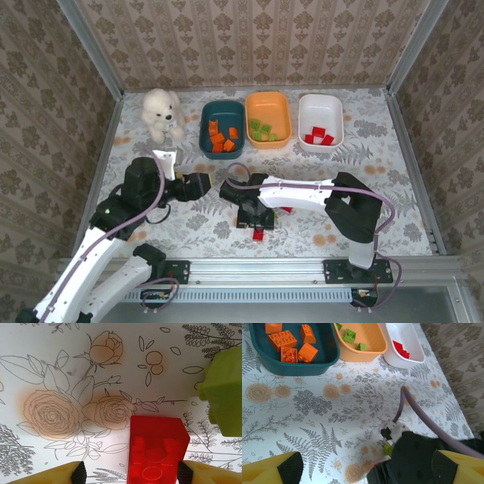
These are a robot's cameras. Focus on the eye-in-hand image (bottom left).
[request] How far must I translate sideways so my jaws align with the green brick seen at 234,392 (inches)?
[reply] Right 1.5 in.
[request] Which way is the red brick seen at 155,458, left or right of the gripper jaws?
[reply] Right.
